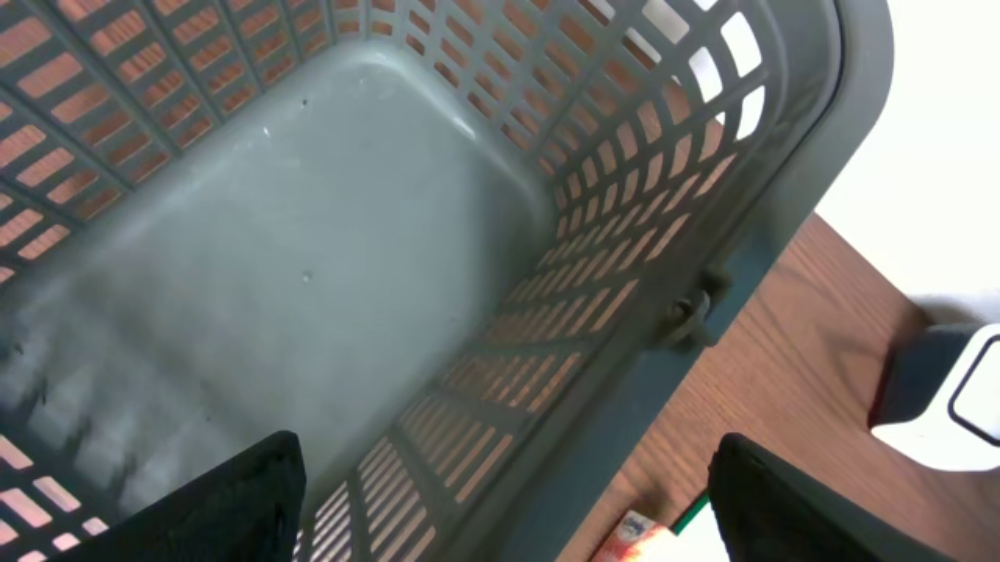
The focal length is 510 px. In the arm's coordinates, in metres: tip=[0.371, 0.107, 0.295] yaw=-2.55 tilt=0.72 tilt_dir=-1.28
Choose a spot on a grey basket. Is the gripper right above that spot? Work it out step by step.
Grey basket: pixel (372, 272)
Going straight down, the gripper lands at: (402, 417)
Offset right in the image ≈ -0.026 m
Offset up in the image ≈ 0.102 m
Image right, in the arm's axes = (cos(yaw), sin(yaw)) = (cos(-2.55), sin(-2.55)) = (-0.830, -0.558)
Image up, in the arm's axes = (-sin(yaw), cos(yaw)) = (0.558, -0.830)
Move = offset right · image right + offset up · image up = -0.026 · (-0.830, -0.558) + 0.102 · (0.558, -0.830) = (0.078, -0.070) m
New position = tip + move = (0.371, 0.107) + (0.078, -0.070) = (0.449, 0.037) m
Distance to move = √(0.078² + (-0.070)²) = 0.105 m
Lined up (within 0.02 m)? 0.105 ≥ 0.02, so no
